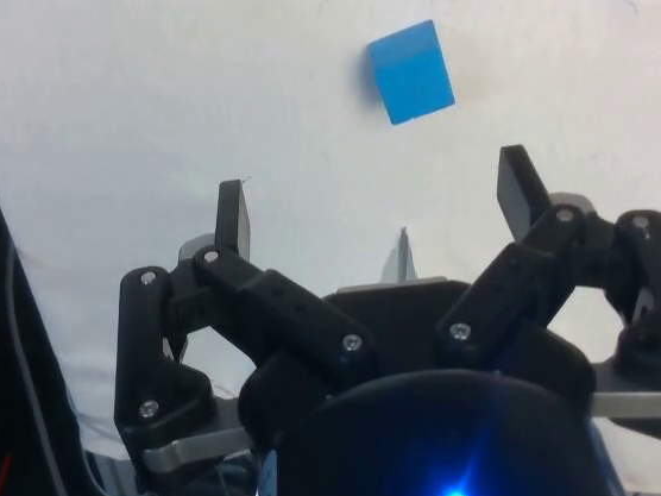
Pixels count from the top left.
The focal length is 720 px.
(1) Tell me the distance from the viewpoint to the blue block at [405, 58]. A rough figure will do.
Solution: 53cm.
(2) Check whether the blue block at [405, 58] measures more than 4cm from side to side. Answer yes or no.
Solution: Yes.
